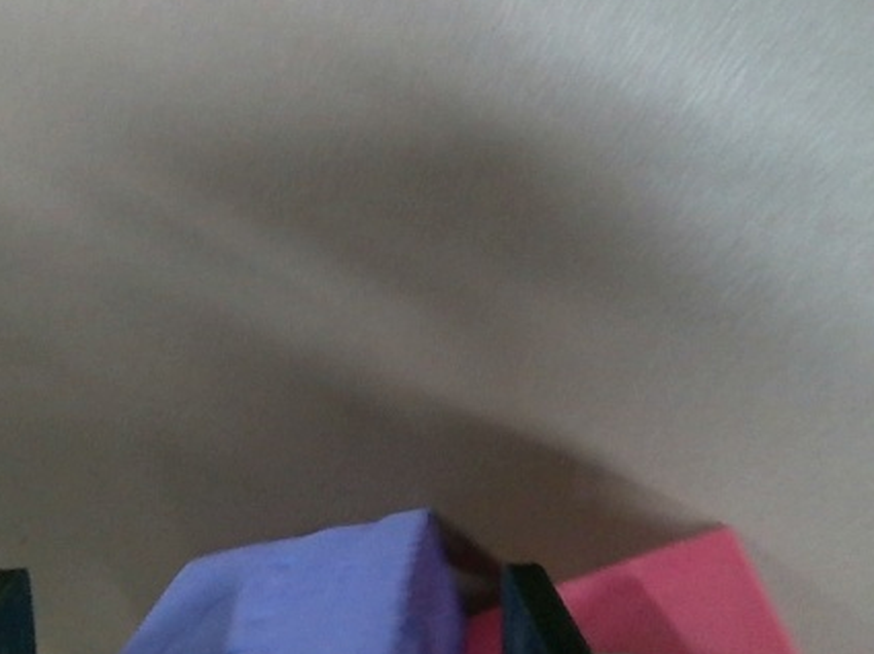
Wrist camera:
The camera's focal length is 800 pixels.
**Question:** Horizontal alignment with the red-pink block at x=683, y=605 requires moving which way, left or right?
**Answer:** Easy: right.

